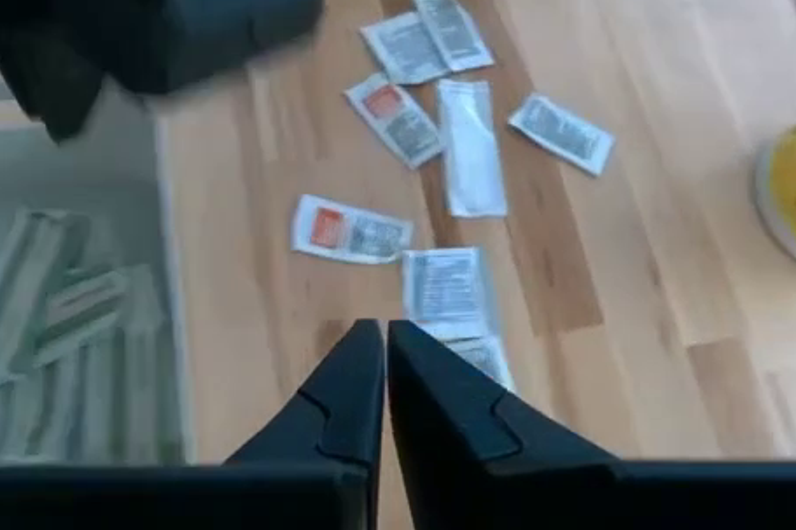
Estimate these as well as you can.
<question>What length does the orange-printed packet at pixel (x=343, y=233) have in centimetres?</question>
<answer>6.4 cm.</answer>
<question>need width of the orange-printed packet at pixel (x=343, y=233)
(Unit: centimetres)</question>
<answer>3.0 cm.</answer>
<question>What depth does the camera see the orange-printed packet at pixel (x=343, y=233) at in centimetres?</question>
<answer>30.9 cm.</answer>
